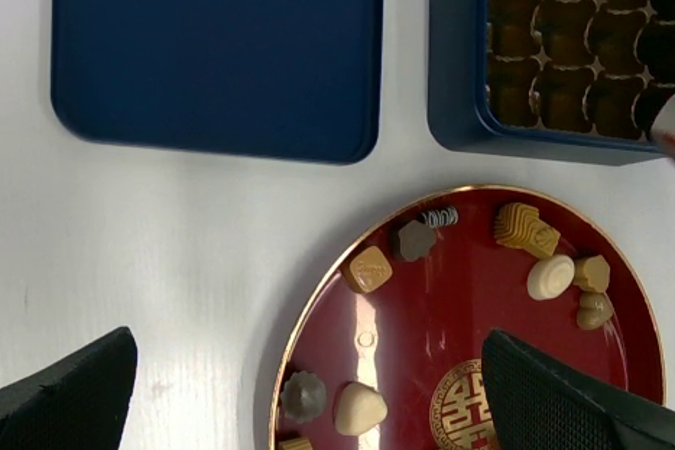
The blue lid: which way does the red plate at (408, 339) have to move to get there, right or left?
left

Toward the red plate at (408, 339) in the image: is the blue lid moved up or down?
down

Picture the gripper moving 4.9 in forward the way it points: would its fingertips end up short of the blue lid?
yes

